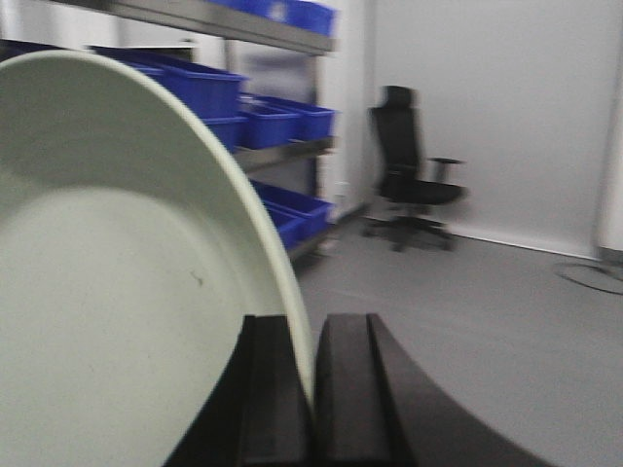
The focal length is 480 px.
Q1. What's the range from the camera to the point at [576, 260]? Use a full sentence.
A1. The camera sees the point at [576, 260] at a depth of 9 feet.

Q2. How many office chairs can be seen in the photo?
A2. There is one office chair in view.

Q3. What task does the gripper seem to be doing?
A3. Holding or moving a pale, round dish

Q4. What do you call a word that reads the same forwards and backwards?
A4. It is called a palindrome.

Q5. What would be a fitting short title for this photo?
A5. Gripper view of a storage room

